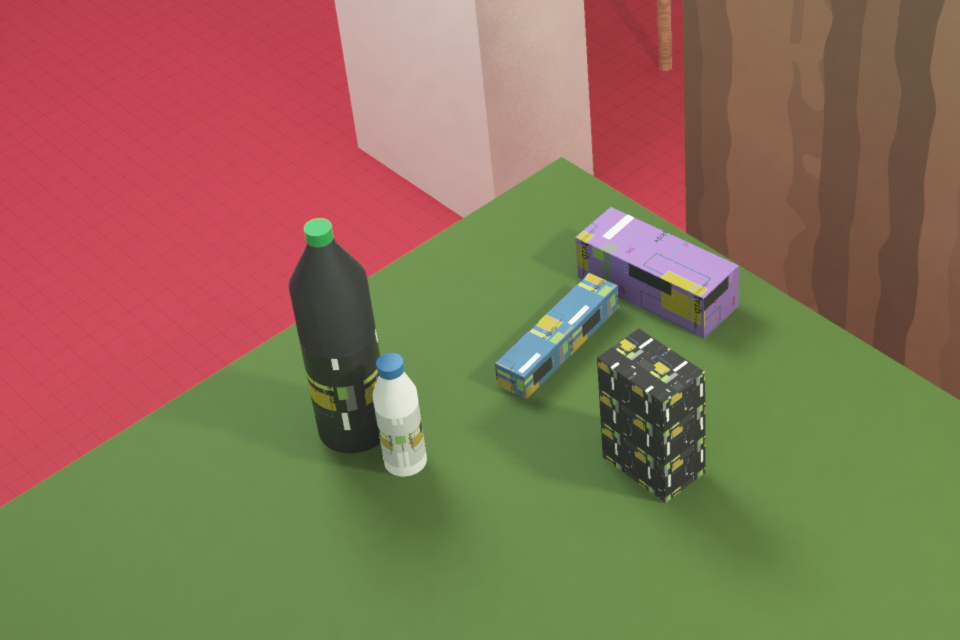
Find out if the box at (652, 414) is farther than 1 m from the camera
Yes.
The bottle at (336, 340) — depth? Use m.
2.10
Estimate the distance that separates pixel (731, 252) and the bottle at (336, 340). Use m.
0.94
What's the depth of pixel (537, 272) in this frame? Use m.
2.43
Measure how much further back pixel (731, 252) is relative to pixel (621, 278). Use m.
0.50
How much is the distance from the box at (652, 414) to pixel (465, 165)? Use m.
1.63
Which object, pixel (465, 165) or pixel (806, 472), has more distance to the camera?
pixel (465, 165)
Distance of pixel (719, 548) from the lens? Use m.
2.07
